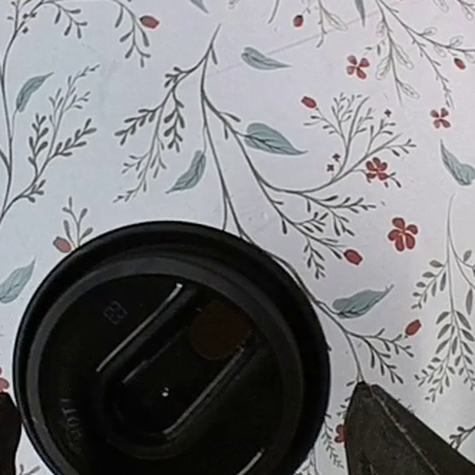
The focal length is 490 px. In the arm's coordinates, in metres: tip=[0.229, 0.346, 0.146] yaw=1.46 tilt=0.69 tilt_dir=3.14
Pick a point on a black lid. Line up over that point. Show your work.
Black lid: pixel (172, 369)
Going straight down, the gripper lands at: (187, 396)
Offset right in the picture ≈ -0.003 m
Offset up in the picture ≈ 0.007 m
Picture right, in the arm's axes = (cos(yaw), sin(yaw)) = (cos(1.46), sin(1.46)) = (0.111, 0.994)
Picture up, in the arm's axes = (-sin(yaw), cos(yaw)) = (-0.994, 0.111)
Move = offset right × picture right + offset up × picture up = -0.003 × (0.111, 0.994) + 0.007 × (-0.994, 0.111) = (-0.007, -0.002) m
Goal = tip + move = (0.229, 0.346) + (-0.007, -0.002) = (0.222, 0.344) m
Distance to move = √((-0.007)² + (-0.002)²) = 0.007 m
Lined up before the move (within 0.02 m)? 0.007 < 0.02, so yes
